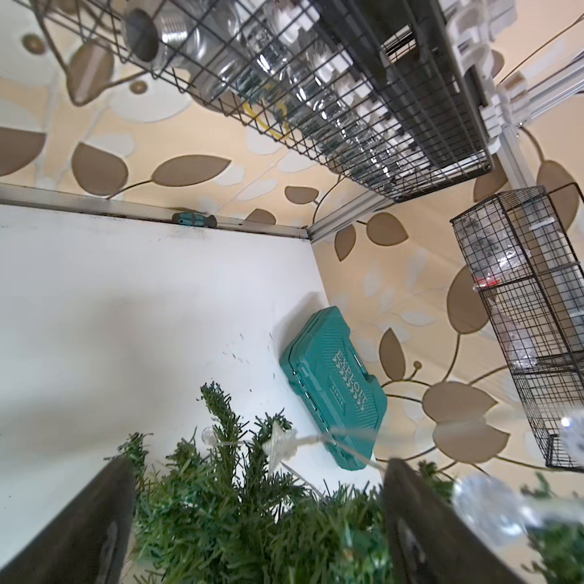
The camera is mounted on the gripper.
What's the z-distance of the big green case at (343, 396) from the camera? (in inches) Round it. Maybe 24 inches.
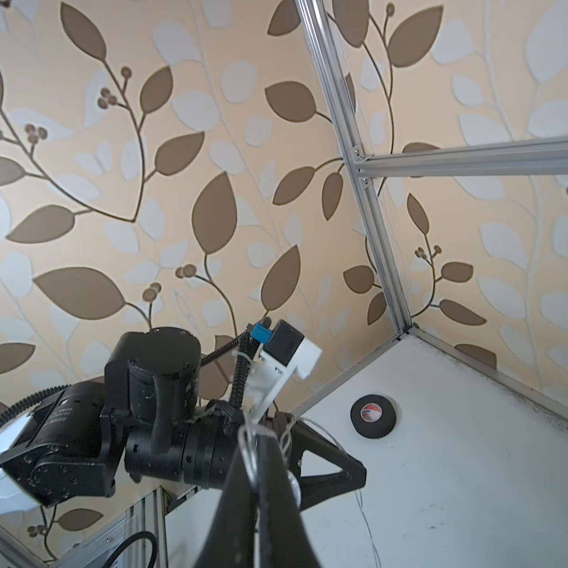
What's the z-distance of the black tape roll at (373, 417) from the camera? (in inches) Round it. Maybe 26 inches.
